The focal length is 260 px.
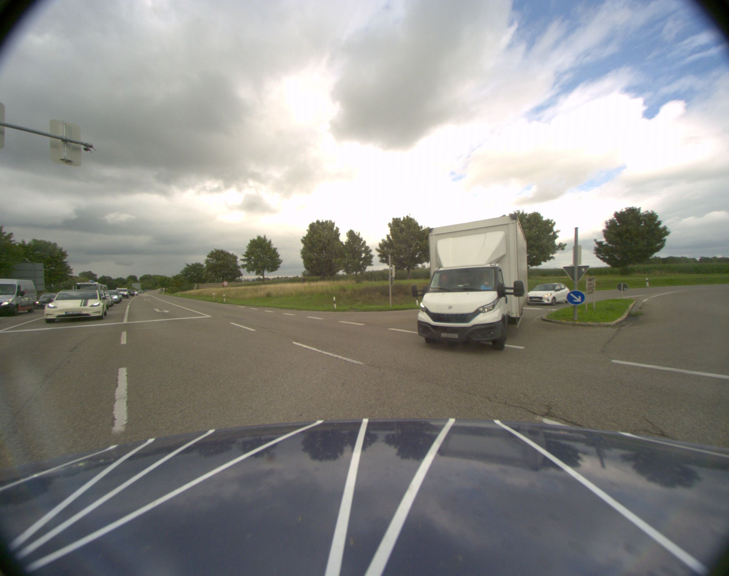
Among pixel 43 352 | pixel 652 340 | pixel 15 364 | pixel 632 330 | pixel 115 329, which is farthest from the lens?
pixel 115 329

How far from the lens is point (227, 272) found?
6115cm

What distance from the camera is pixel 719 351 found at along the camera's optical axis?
628 centimetres

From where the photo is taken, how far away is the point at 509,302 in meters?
7.67

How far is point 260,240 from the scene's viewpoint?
44055mm

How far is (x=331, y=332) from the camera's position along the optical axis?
32.0 ft

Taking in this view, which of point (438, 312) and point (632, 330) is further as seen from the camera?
point (632, 330)

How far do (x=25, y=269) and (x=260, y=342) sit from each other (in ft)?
171

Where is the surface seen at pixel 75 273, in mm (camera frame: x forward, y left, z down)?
(48667, 55289, -3369)

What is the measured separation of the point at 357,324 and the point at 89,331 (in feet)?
36.2

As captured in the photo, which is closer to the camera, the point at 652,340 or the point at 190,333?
the point at 652,340

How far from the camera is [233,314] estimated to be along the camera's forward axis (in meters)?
16.8

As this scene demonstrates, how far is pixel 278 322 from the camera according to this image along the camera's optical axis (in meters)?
12.5

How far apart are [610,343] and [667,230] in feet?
162

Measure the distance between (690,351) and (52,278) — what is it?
75.1 meters

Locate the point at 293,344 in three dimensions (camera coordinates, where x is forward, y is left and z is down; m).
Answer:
(7.57, 2.13, 1.60)

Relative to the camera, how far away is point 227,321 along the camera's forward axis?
13381mm

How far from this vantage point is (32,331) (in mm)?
10641

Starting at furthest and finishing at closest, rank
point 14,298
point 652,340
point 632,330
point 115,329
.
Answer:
point 14,298, point 115,329, point 632,330, point 652,340

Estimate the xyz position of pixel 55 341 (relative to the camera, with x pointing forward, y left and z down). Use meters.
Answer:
(8.59, 10.40, 1.68)

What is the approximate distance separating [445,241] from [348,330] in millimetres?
4853

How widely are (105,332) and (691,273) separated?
68.2m

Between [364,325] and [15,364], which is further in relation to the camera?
[364,325]
